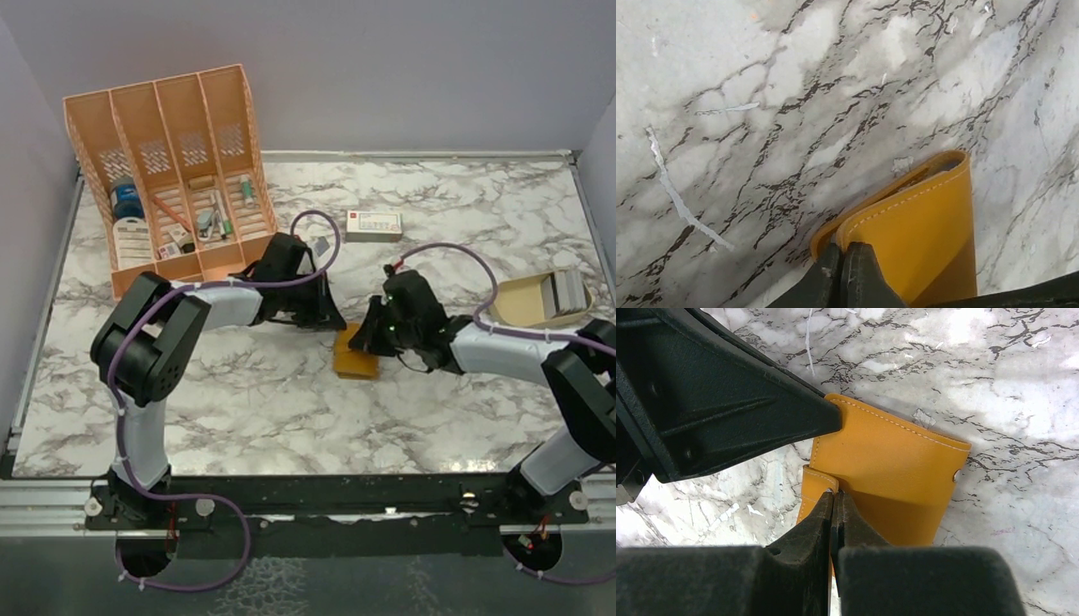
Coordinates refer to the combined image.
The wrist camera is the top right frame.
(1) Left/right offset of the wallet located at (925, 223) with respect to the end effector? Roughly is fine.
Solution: right by 3 cm
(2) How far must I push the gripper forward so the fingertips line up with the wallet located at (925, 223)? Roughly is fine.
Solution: about 2 cm
